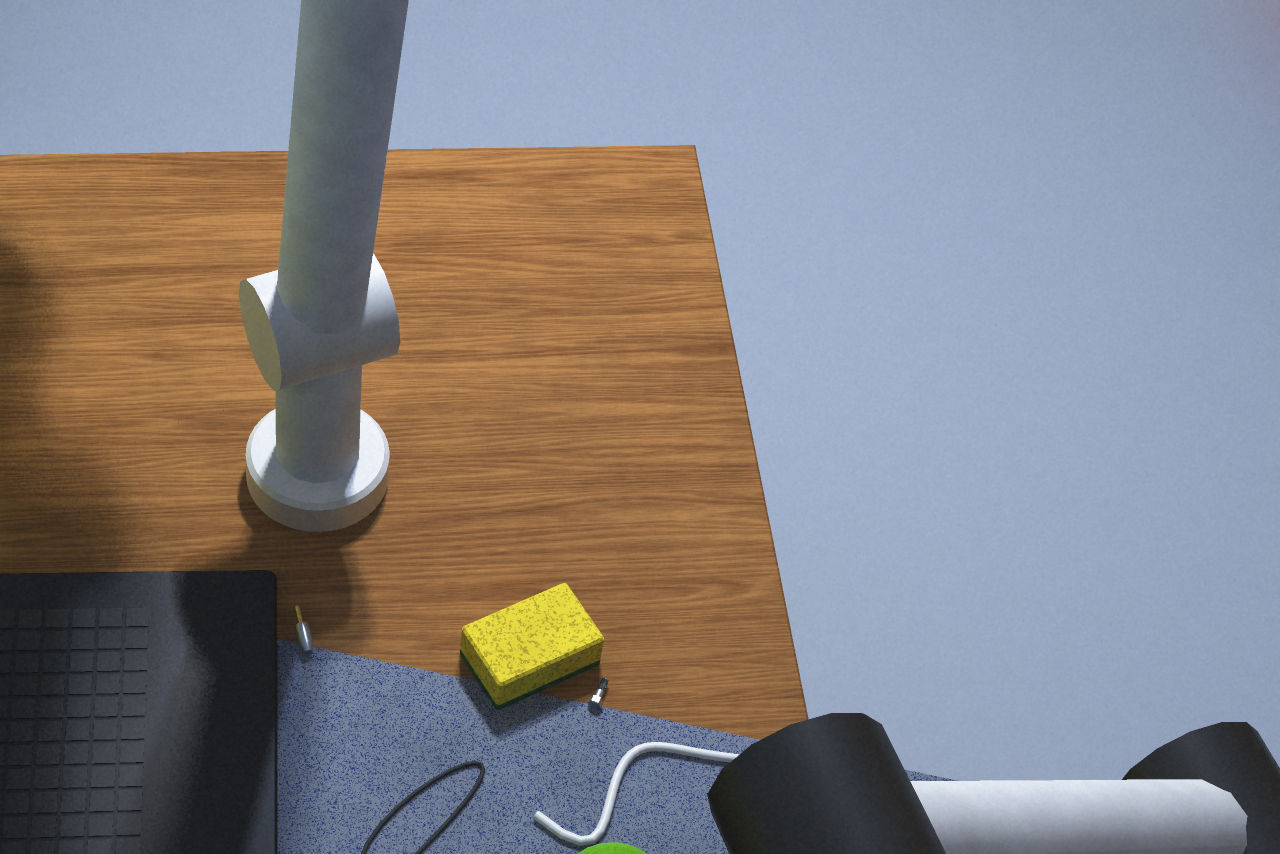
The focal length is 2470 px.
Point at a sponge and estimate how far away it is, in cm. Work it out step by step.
Location: (531, 646)
Edge pixels: (472, 672), (590, 618)
Size in the image = √((590 − 472)² + (672 − 618)²) = 130 px
Physical size ≈ 9.4 cm
Depth = focal length × physical size ÷ size in the image = 2470 × 9.4 ÷ 130 = 178.6 cm
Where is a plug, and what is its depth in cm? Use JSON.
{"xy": [303, 634], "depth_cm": 179.9}
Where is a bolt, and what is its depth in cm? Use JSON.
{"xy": [598, 695], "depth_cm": 179.7}
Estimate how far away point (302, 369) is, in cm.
172.5
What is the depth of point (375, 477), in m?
1.866
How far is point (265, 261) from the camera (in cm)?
203.6
